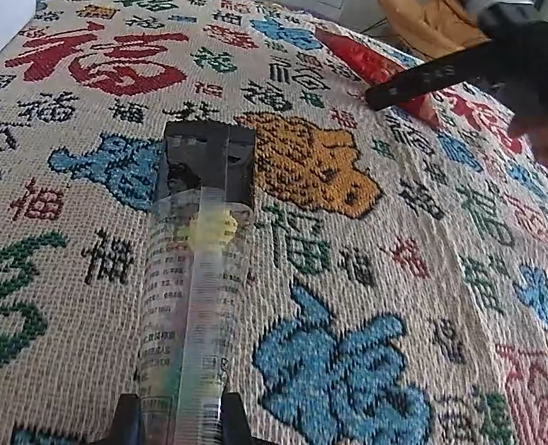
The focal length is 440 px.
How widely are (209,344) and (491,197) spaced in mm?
276

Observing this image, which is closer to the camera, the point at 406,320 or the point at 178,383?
the point at 178,383

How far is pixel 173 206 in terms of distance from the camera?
0.128 meters

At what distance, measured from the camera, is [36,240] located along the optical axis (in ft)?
0.477

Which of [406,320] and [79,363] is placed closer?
[79,363]

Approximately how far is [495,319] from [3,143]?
0.860 feet

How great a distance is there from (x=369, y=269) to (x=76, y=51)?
0.762 ft

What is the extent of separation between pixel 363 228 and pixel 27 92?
19.6 cm

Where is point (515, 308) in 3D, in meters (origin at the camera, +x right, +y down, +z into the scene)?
(0.142, 0.042, 0.223)

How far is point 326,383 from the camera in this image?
0.479 feet

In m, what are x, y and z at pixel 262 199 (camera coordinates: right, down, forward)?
(-0.005, -0.011, 0.205)

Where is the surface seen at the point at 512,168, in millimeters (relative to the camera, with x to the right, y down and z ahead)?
(236, -61, 382)

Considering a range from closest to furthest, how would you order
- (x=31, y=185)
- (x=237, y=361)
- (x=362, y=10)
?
(x=237, y=361) < (x=31, y=185) < (x=362, y=10)

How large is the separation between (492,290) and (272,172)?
0.456ft

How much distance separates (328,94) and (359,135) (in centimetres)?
5.3

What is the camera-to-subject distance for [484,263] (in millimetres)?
240

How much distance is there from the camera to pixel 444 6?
2.042 meters

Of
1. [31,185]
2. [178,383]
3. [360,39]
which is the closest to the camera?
[178,383]

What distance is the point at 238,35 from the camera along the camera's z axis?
36.1cm

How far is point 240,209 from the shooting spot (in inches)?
5.20

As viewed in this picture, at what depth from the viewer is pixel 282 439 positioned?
0.407 ft

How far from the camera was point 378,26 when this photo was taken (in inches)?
81.23

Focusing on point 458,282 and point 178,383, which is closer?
point 178,383
